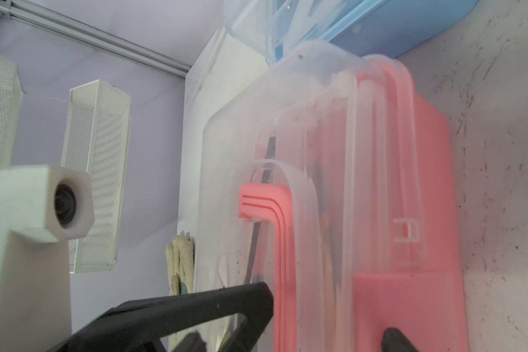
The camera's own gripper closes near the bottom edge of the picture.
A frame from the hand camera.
Along the tool axis, the pink handle sits beyond the tool tip by 6.9 cm.
To line the gripper up with the pink handle, it should move 1.4 cm left and 1.7 cm up.
